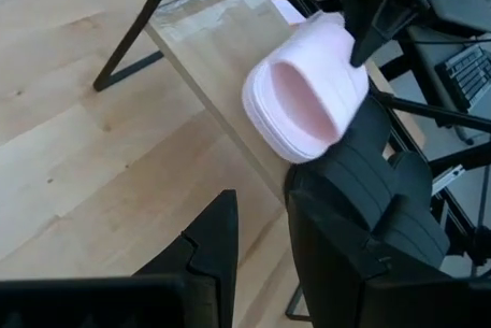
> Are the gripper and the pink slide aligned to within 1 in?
no
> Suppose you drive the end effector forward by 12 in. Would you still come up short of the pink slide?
no
